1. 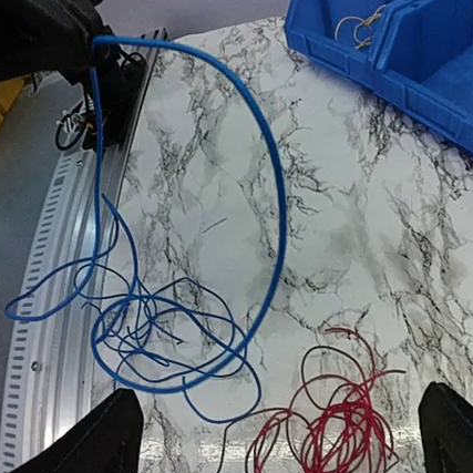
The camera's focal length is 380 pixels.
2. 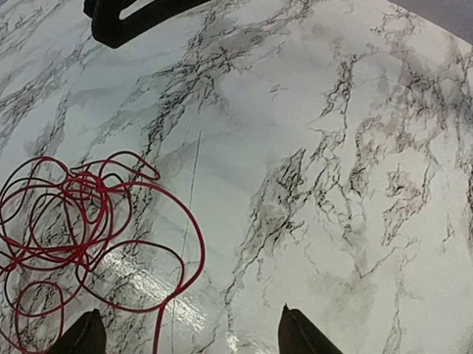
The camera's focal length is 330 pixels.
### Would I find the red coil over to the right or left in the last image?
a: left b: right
a: left

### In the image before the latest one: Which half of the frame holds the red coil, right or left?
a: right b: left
a: right

